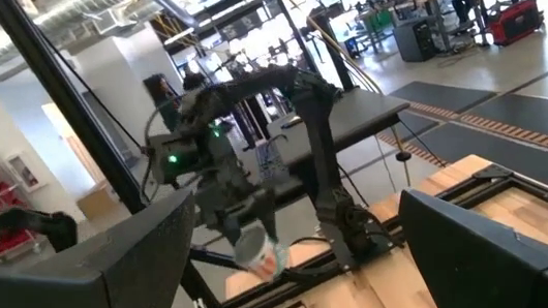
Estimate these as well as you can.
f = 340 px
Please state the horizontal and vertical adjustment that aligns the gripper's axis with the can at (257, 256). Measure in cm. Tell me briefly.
Move the gripper 3.1 cm left and 27.5 cm down.
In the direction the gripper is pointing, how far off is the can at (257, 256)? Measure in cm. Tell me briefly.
31.3 cm along the approach axis.
